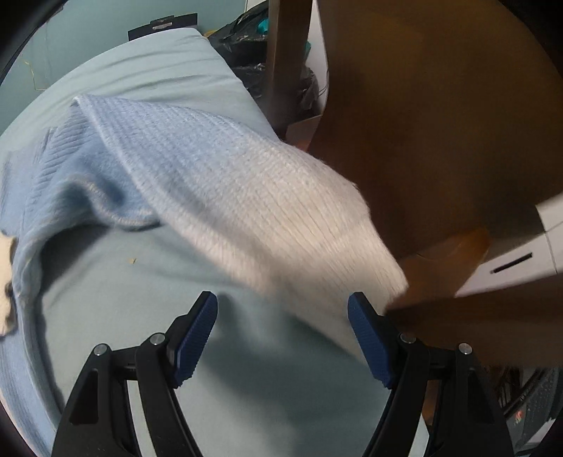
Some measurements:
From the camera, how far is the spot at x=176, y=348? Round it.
roughly 0.06 m
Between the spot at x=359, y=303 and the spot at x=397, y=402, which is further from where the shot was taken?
the spot at x=359, y=303
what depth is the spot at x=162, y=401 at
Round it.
roughly 0.04 m
